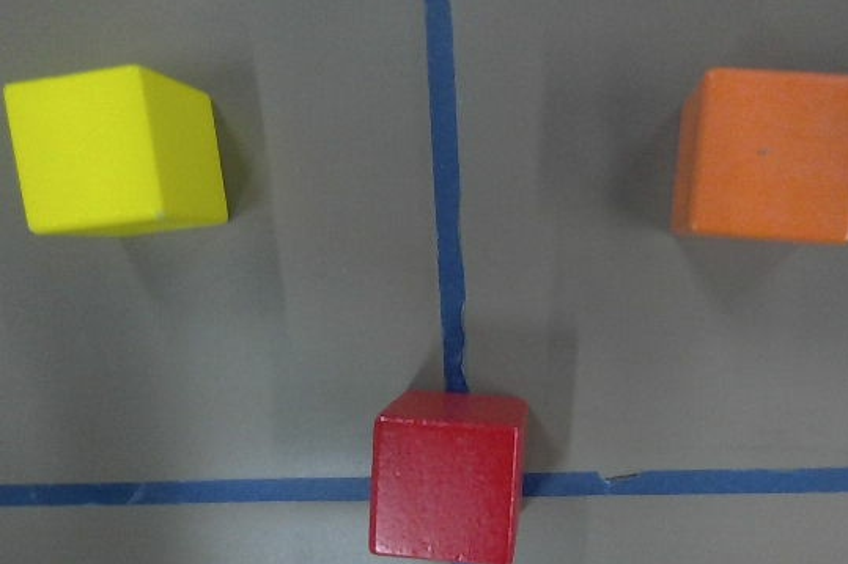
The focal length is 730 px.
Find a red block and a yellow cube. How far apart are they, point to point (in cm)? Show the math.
Red block: at (449, 450), depth ~ 23.9 cm
Yellow cube: at (117, 156), depth ~ 23.7 cm
Offset across the image ~ 14.4 cm
Depth offset = 23.9 - 23.7 = 0.2 cm
Total distance = sqrt(offset across the image**2 + depth offset**2) = sqrt(14.4**2 + 0.2**2) = 14.4 cm
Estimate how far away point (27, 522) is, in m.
0.315
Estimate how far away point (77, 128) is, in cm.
23.5
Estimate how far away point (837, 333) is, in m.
0.270
